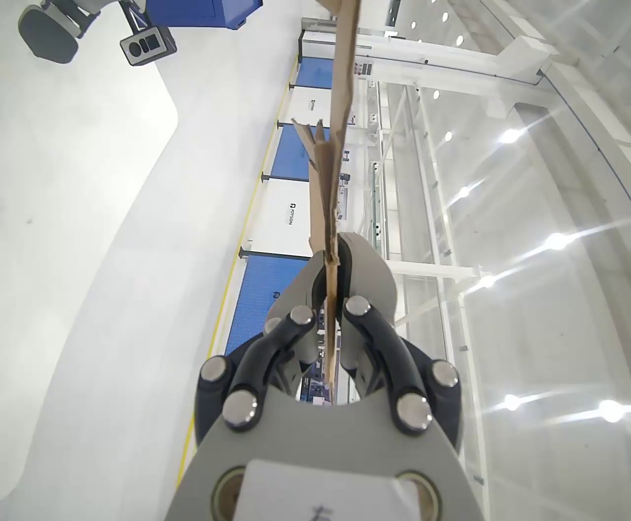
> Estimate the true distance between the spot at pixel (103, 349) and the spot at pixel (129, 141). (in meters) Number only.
1.44
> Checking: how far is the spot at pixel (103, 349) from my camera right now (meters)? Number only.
1.31
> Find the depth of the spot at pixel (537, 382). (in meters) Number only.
2.73
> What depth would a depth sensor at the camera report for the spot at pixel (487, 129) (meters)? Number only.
4.00
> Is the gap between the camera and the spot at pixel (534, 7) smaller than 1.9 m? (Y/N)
N.
